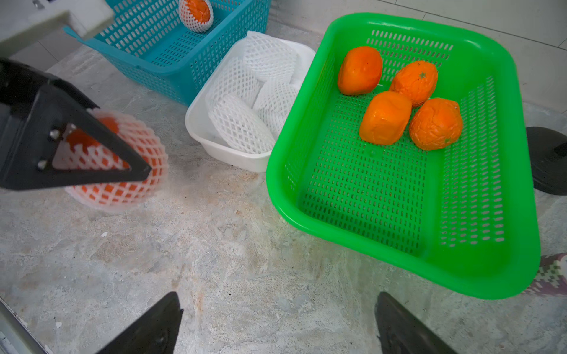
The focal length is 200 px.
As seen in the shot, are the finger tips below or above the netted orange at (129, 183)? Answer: below
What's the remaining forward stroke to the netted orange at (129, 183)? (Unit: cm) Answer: 10.3 cm
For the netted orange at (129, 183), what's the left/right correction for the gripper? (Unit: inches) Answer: left: 5.4 in
